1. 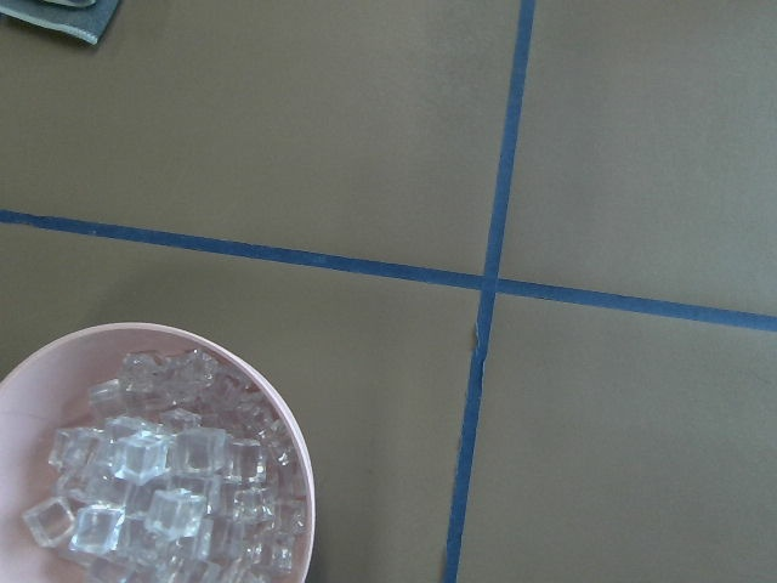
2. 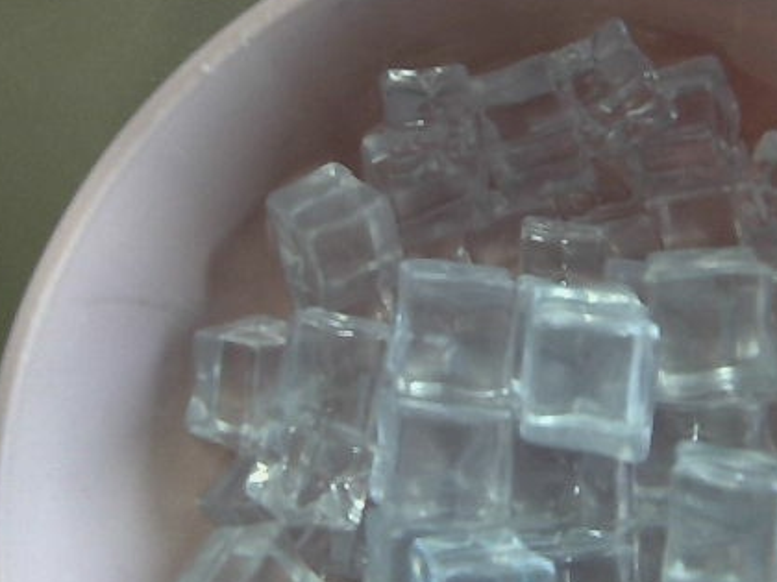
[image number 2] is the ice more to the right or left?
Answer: Right.
